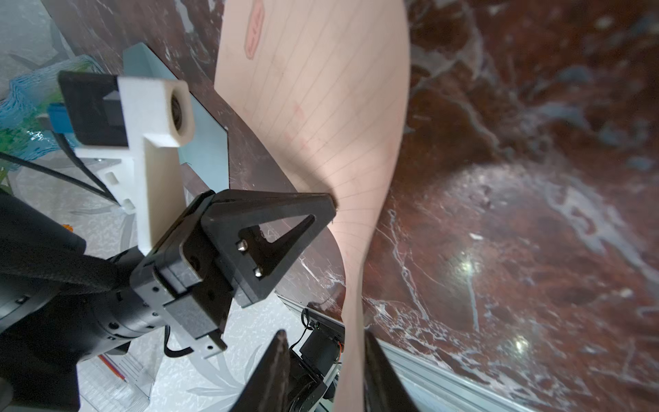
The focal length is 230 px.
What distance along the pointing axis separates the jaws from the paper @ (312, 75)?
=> about 62 mm
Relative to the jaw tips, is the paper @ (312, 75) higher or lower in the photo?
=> higher
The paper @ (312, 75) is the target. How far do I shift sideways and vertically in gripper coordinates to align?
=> left by 6 mm, up by 91 mm
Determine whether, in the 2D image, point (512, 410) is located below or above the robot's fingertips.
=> below
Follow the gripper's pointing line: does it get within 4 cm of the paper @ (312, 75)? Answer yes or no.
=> no
